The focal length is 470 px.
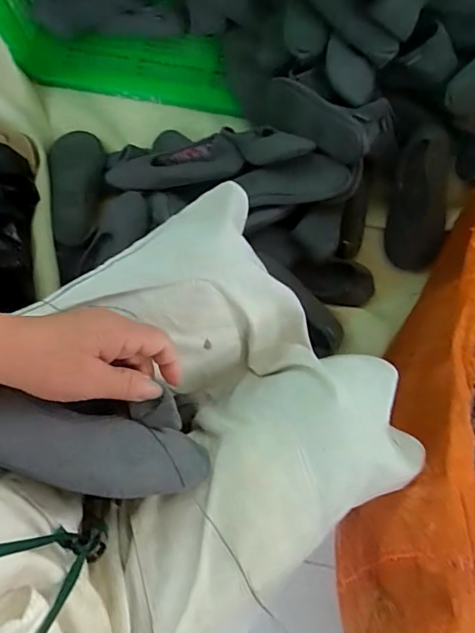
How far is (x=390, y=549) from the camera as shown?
504mm

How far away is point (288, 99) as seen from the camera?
812mm

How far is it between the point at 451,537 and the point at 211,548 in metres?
0.24

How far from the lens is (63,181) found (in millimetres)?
850

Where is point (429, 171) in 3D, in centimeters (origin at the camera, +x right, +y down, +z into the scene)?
(32.9, -24.8, 79.9)

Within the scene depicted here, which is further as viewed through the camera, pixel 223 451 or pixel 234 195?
pixel 234 195

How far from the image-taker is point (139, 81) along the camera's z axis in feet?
3.17

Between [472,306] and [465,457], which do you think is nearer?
[465,457]

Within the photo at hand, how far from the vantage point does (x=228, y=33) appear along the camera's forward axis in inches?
37.56

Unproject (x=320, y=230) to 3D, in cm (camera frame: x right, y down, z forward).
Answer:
(13.4, -14.0, 75.8)

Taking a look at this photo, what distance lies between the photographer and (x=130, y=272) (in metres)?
0.42

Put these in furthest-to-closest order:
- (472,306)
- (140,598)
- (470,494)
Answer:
1. (472,306)
2. (470,494)
3. (140,598)

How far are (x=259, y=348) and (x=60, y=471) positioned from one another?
0.729 ft

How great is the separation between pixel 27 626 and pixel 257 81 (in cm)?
88.7

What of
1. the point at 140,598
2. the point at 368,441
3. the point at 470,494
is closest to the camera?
the point at 140,598

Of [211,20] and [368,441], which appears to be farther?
[211,20]

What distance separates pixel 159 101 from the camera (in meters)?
0.95

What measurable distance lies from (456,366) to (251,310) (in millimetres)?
239

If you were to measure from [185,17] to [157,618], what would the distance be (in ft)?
3.40

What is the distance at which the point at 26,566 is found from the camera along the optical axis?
261 millimetres

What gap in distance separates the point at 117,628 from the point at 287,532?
0.451 feet

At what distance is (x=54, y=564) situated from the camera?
0.918 feet

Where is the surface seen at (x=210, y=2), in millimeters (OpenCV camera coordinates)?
(-54, -632, 938)
